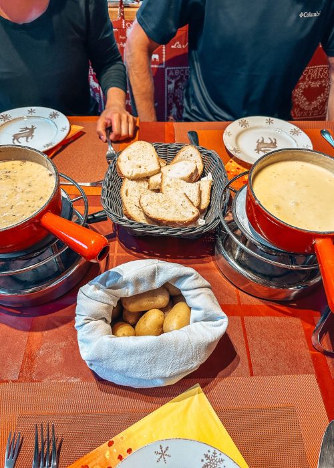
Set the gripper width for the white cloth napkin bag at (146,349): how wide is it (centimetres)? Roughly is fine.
Best guess: 21 centimetres.

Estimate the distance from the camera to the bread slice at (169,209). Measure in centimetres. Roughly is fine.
Looks like 76 centimetres.

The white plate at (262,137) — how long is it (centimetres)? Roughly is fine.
Probably 19 centimetres.

